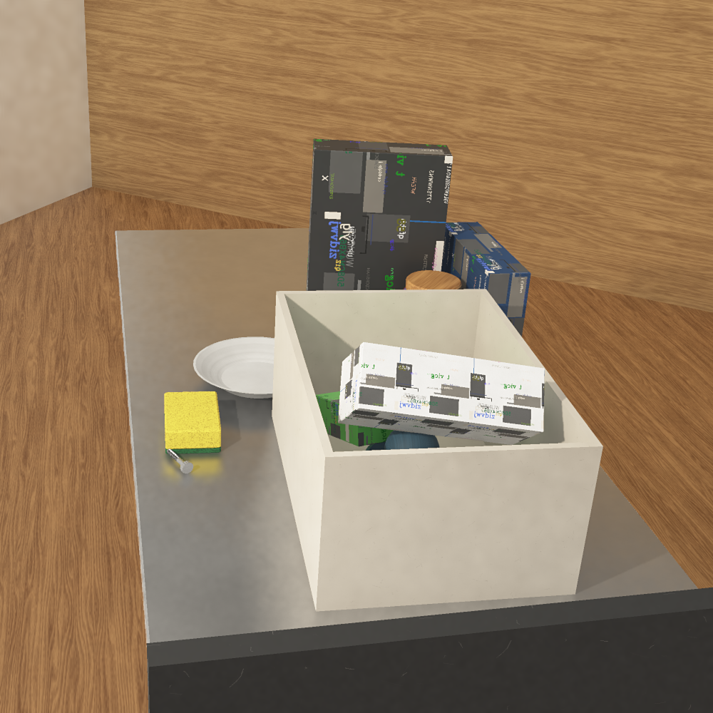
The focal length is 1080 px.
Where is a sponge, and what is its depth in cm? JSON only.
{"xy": [192, 422], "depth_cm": 126.6}
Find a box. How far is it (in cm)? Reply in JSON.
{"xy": [441, 394], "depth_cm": 101.8}
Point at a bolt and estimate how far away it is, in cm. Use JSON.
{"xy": [183, 464], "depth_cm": 121.7}
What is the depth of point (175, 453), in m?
1.24
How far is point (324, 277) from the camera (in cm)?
151.3
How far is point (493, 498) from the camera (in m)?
1.00
